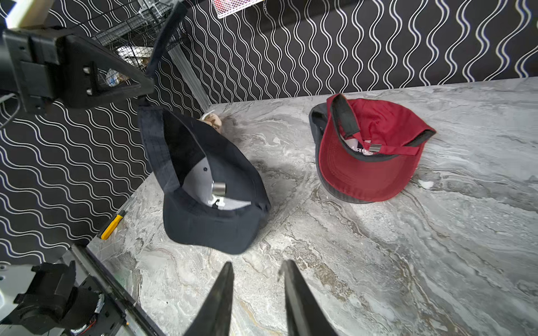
Can you tell me the distance from the gripper's fingers to the red cotton baseball cap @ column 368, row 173 in mm? Roughly is fine. Reply in plain English.
357 millimetres.
